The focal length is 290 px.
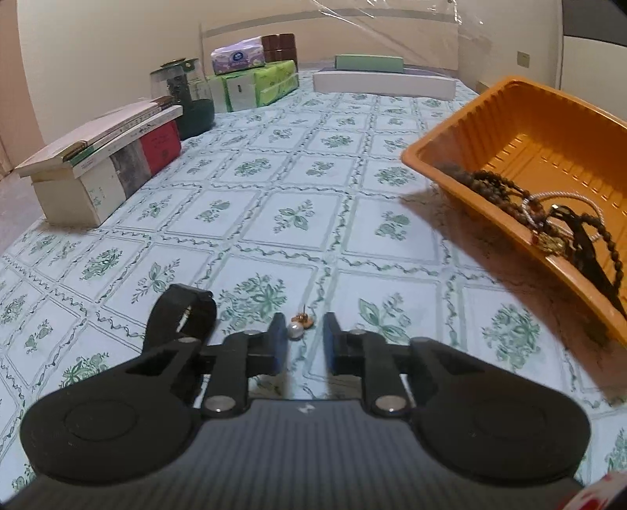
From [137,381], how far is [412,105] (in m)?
0.635

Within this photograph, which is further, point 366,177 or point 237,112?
point 237,112

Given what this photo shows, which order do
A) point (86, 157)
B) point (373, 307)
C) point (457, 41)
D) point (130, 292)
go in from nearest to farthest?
point (373, 307) < point (130, 292) < point (86, 157) < point (457, 41)

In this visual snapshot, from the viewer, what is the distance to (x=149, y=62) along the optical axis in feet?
3.702

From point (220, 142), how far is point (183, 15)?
1.586 m

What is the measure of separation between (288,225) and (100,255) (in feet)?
0.631

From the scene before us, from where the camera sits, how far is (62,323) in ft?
0.561

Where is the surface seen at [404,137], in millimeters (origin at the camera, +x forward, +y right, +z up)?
(386, 142, 161)

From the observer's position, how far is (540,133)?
227 millimetres

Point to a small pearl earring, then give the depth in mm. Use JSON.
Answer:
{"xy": [299, 328], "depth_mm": 162}

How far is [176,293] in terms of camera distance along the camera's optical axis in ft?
0.484

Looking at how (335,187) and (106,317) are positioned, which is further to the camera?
(335,187)

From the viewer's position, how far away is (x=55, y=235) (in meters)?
0.284

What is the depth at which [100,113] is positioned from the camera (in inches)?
37.13

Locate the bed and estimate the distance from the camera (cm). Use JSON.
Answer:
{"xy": [298, 184], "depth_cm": 29.7}

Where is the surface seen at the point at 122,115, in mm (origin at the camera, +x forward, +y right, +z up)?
(330, -268, 194)

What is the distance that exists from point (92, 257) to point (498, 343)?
1.133ft

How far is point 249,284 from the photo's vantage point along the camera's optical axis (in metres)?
0.195

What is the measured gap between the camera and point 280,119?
0.481m
